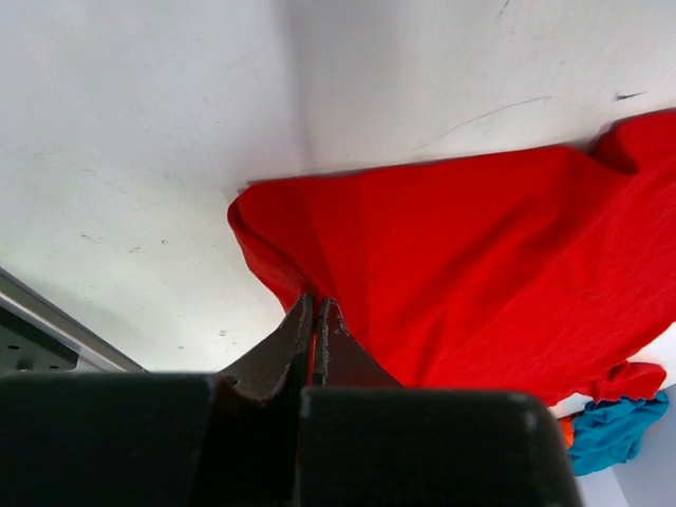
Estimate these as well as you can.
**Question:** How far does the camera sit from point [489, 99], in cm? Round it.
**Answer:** 17 centimetres.

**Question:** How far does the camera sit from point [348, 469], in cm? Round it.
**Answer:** 3 centimetres.

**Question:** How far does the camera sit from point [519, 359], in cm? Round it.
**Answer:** 44 centimetres.

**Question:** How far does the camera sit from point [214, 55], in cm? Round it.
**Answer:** 14 centimetres.

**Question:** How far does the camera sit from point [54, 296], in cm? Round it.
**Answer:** 25 centimetres.

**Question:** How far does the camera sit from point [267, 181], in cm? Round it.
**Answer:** 19 centimetres.

